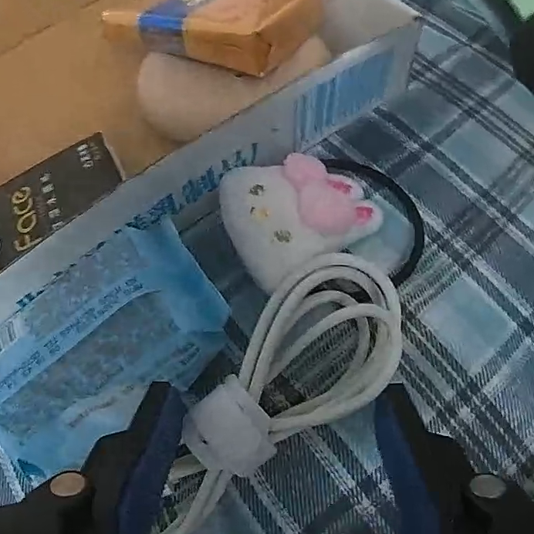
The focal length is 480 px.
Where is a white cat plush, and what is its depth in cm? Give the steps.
Pixel: (293, 212)
Edge pixels: (271, 167), (322, 253)
Span in the image = √((322 - 271)² + (253 - 167)²) = 100 px
Real span ≈ 2.9 cm
Distance = focal length · real span / span in the image = 480 · 2.9 / 100 = 13.9 cm
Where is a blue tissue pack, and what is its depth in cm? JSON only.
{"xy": [62, 376], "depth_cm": 11.4}
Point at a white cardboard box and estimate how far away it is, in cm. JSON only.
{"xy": [18, 52], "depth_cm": 21.9}
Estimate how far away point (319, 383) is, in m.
0.136
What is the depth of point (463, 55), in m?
0.201
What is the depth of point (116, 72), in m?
0.202
